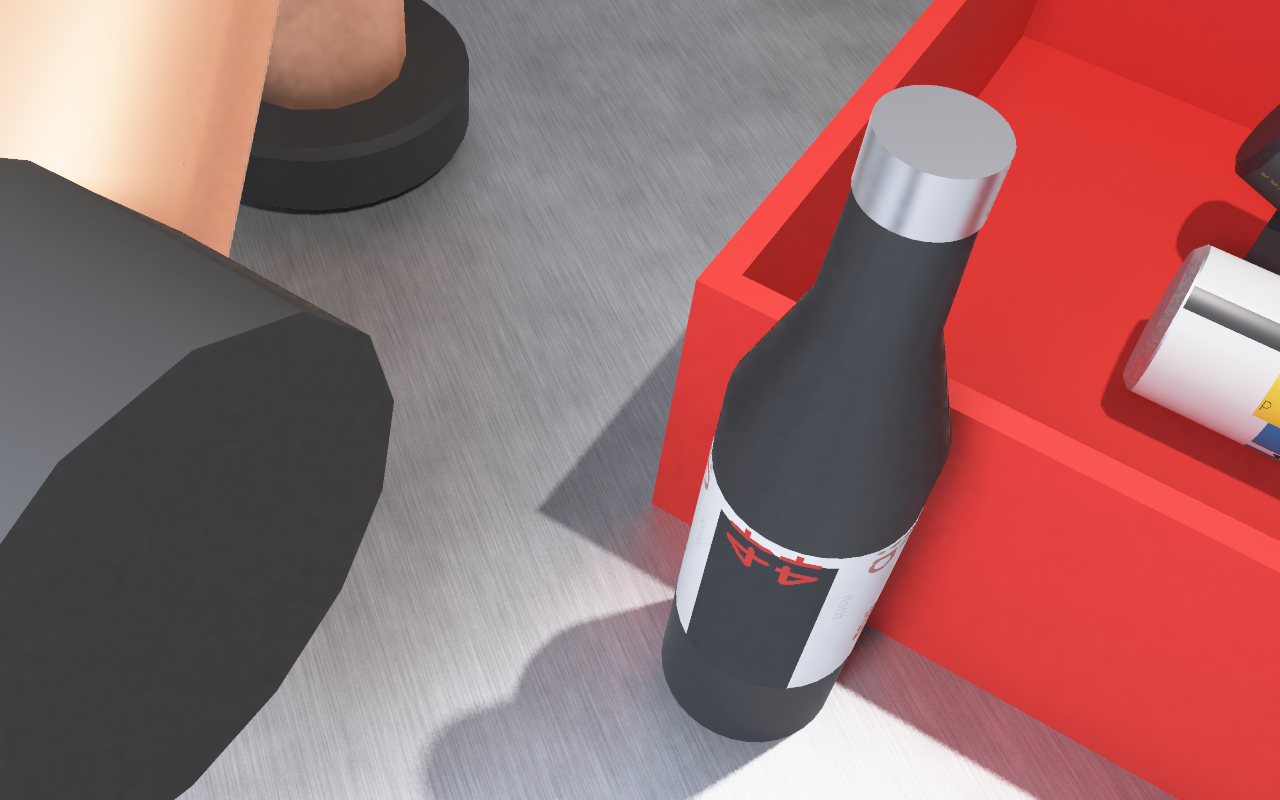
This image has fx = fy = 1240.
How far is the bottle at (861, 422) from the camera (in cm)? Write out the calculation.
Actual size ≈ 5.8 cm
Edges: (739, 363), (944, 463)
Apparent size = √((944 - 739)² + (463 - 363)²) = 228 px
Depth = focal length × actual size / apparent size = 1240 × 5.8 / 228 = 31.5 cm
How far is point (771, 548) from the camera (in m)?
0.325
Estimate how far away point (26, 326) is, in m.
0.171
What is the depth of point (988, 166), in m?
0.246
